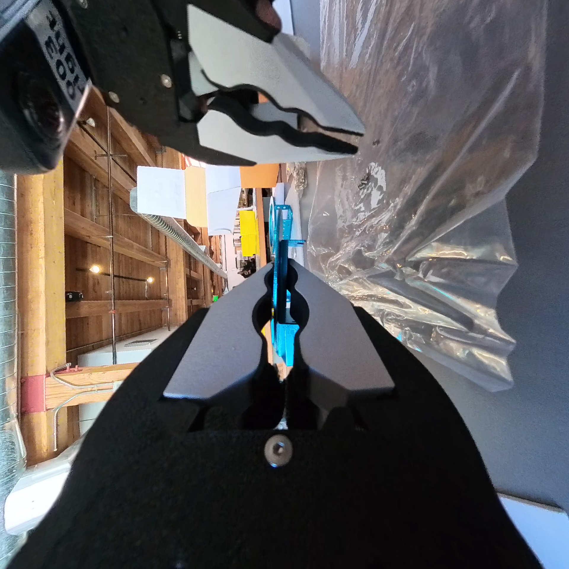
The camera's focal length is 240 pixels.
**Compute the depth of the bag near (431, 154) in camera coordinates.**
10.4 cm

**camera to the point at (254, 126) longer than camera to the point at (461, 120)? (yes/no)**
yes

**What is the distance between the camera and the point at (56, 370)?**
238.4 cm

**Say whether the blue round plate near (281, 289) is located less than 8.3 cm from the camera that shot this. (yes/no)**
no

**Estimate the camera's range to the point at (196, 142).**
16.2 cm

